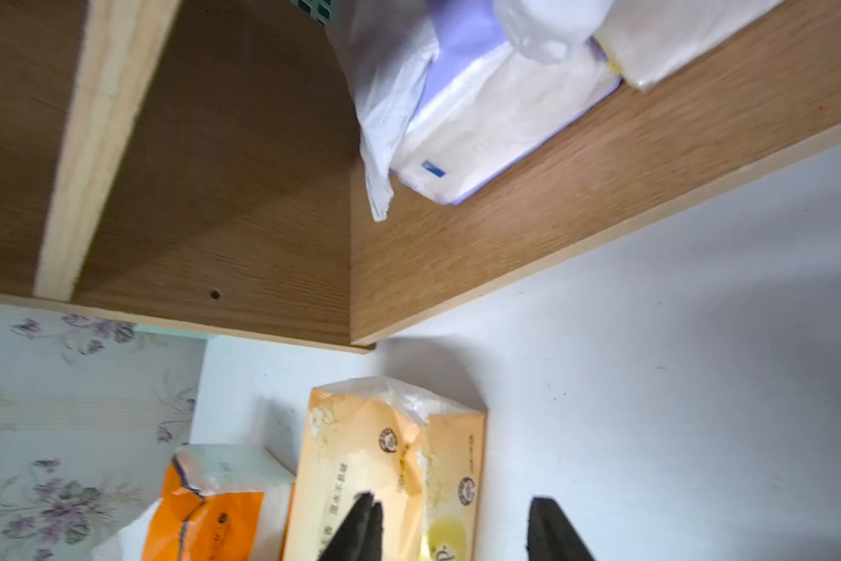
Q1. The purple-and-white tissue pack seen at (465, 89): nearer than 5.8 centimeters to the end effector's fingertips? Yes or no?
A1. no

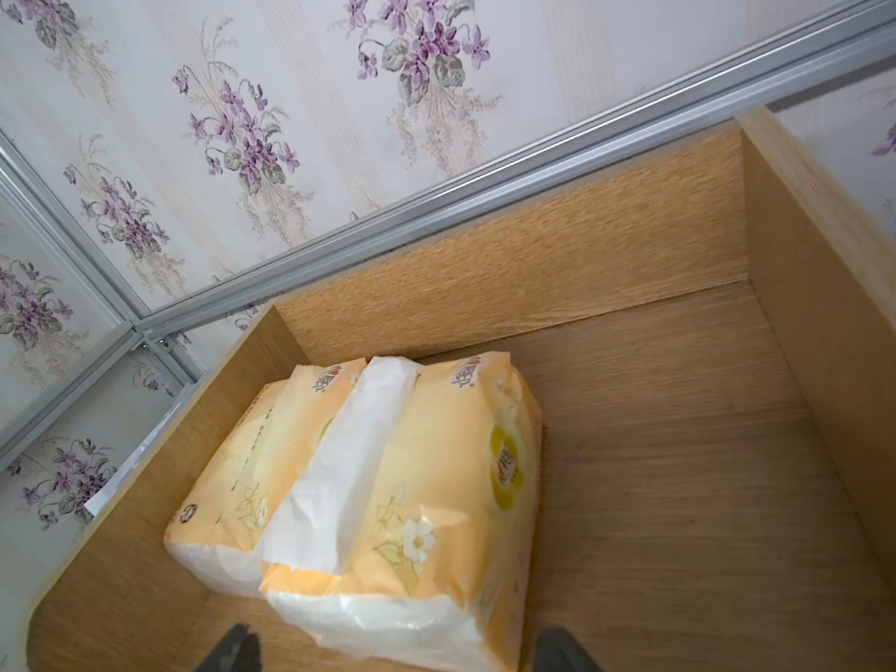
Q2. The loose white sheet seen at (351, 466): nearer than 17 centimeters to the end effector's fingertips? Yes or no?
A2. yes

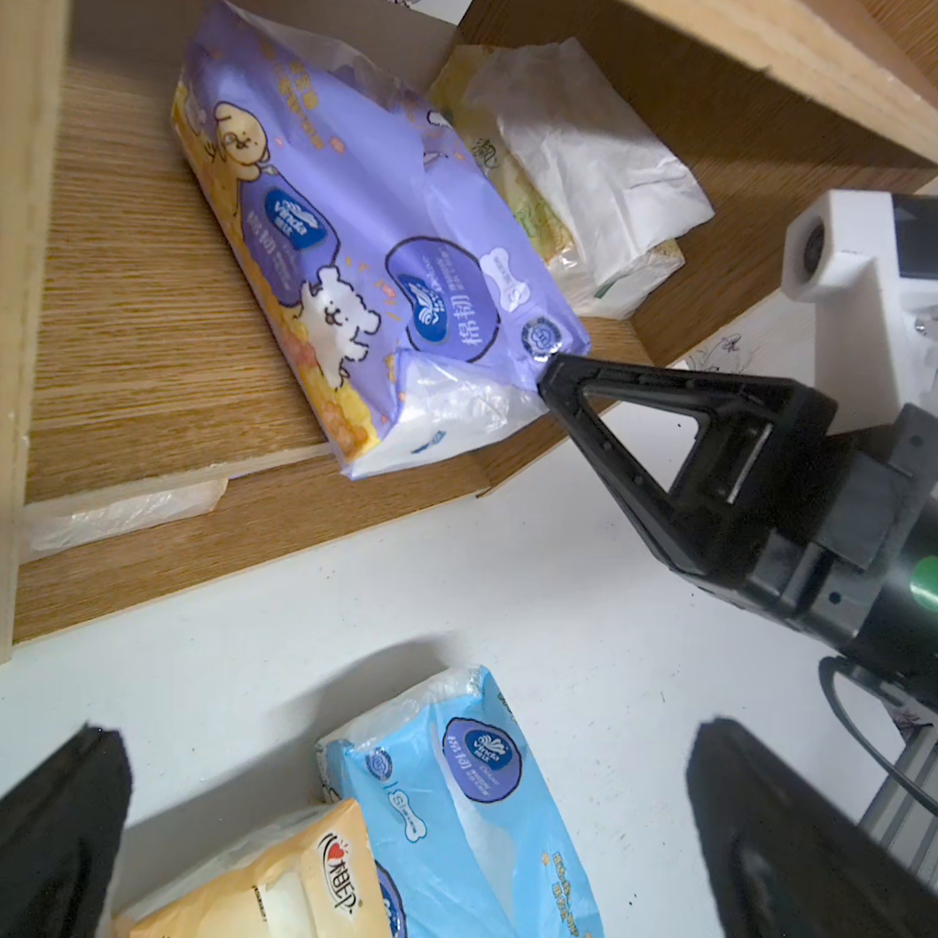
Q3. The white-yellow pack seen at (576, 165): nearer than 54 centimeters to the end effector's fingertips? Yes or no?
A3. yes

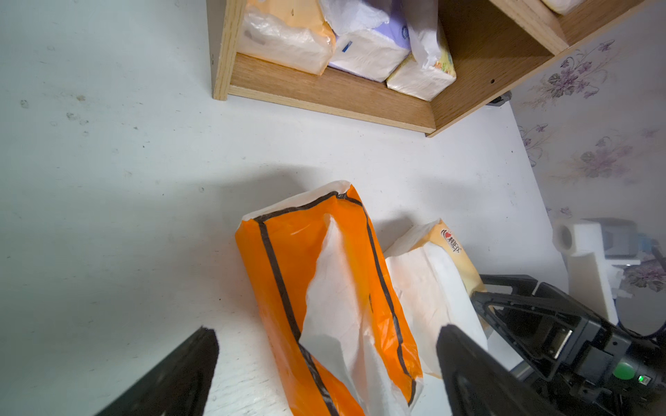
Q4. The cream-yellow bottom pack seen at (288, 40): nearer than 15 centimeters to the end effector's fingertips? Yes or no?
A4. no

